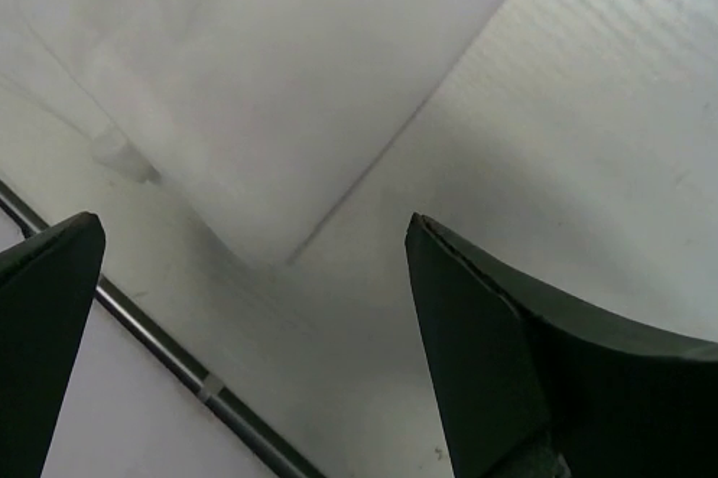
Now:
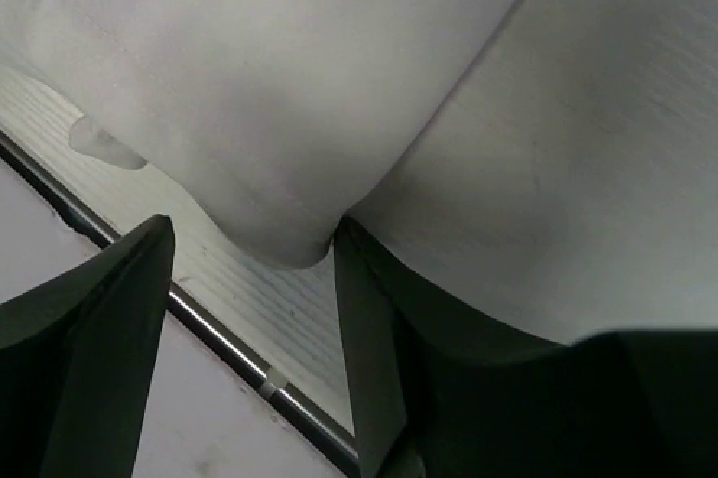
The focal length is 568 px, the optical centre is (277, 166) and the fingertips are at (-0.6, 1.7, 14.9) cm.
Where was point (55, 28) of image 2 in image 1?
[108, 62]
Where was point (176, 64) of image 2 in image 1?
[197, 107]
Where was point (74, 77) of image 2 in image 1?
[115, 98]
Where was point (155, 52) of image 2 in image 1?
[181, 96]
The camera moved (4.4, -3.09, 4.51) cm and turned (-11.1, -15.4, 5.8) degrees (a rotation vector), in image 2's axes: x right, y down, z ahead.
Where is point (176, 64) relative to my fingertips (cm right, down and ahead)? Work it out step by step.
Same point in image 1: (197, 107)
Lens distortion: small
With the camera's turn undone = (197, 107) rotated by (11.1, 15.4, -5.8) degrees = (339, -7)
Disparity in x = 339 - 176 = 163 px
Pixels from centre = 339 - 277 = 62 px
Depth = (focal length · move right - pixels from centre · move ahead) / disparity = (568 · 4.4 - 62 · 4.51) / 163 = (2499.2 - 279.62) / 163 = 2219.58 / 163 = 13.6 cm
Right of the camera = (x - centre x) · depth / focal length = (176 - 277) · 13.6 / 568 = -2.4 cm
Down from the camera = (y - centre y) · depth / focal length = (64 - 166) · 13.6 / 568 = -2.4 cm
Offset = (right, down, depth) - fingertips = (-2.4, -2.4, 13.6) - (-0.6, 1.7, 14.9) = (-1.8, -4.1, -1.3) cm
Between the fingers? no
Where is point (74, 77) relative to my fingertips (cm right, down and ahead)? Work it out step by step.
Same point in image 1: (115, 98)
Lens distortion: small
With the camera's turn undone = (115, 98) rotated by (11.1, 15.4, -5.8) degrees = (257, -4)
Disparity in x = 257 - 74 = 183 px
Pixels from centre = 257 - 277 = -20 px
Depth = (focal length · move right - pixels from centre · move ahead) / disparity = (568 · 4.4 - (-20) · 4.51) / 183 = (2499.2 - (-90.2)) / 183 = 2589.4 / 183 = 14.1 cm
Right of the camera = (x - centre x) · depth / focal length = (74 - 277) · 14.1 / 568 = -5.0 cm
Down from the camera = (y - centre y) · depth / focal length = (77 - 166) · 14.1 / 568 = -2.2 cm
Offset = (right, down, depth) - fingertips = (-5.0, -2.2, 14.1) - (-0.6, 1.7, 14.9) = (-4.4, -3.9, -0.8) cm
Between the fingers? no
